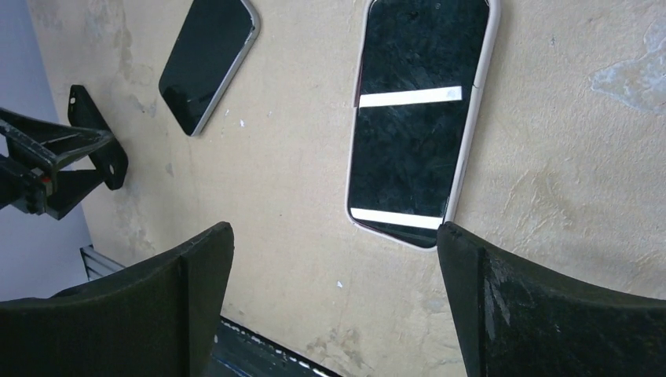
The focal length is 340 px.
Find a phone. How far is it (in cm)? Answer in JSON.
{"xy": [429, 41], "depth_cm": 18.3}
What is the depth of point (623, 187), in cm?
15.9
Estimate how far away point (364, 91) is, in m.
0.213
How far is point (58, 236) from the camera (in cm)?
62.0
